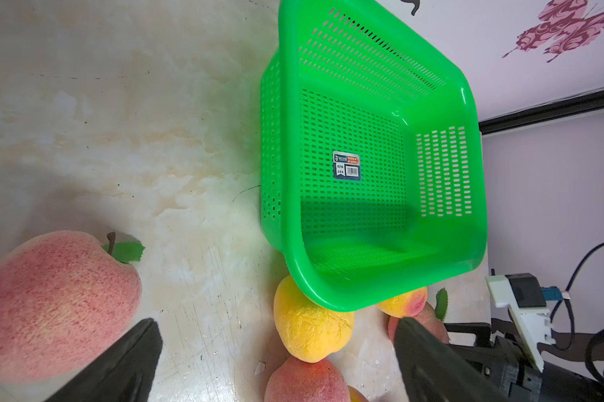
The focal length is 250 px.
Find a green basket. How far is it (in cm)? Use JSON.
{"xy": [377, 228], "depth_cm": 36.8}
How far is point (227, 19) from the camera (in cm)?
25.9
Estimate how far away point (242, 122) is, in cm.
25.9
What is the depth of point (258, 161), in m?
0.266
